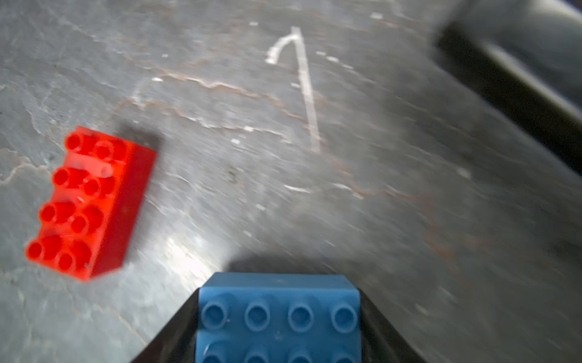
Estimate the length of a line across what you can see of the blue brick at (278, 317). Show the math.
Real size ≈ 5.4 cm
Edge pixels: (199, 317), (358, 317)
Apparent size = 358 - 199 = 159 px
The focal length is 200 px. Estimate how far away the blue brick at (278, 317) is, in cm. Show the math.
Distance = focal length × real size / apparent size = 200 × 5.4 / 159 = 6.8 cm
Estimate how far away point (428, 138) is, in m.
0.107
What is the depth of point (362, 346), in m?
0.063
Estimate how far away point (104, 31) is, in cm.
12.6
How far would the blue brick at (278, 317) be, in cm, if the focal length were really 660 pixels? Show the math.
Distance = focal length × real size / apparent size = 660 × 5.4 / 159 = 22.4 cm
